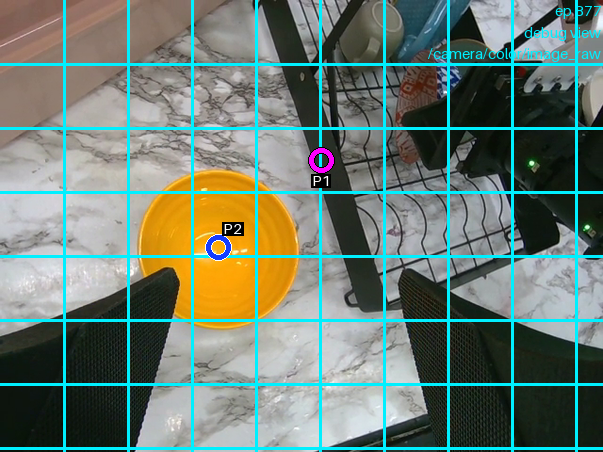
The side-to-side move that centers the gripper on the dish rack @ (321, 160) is 2.4 cm right.
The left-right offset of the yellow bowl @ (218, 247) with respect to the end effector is 7.0 cm left.
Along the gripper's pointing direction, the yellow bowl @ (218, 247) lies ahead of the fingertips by 11.9 cm.
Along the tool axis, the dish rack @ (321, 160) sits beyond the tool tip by 21.4 cm.
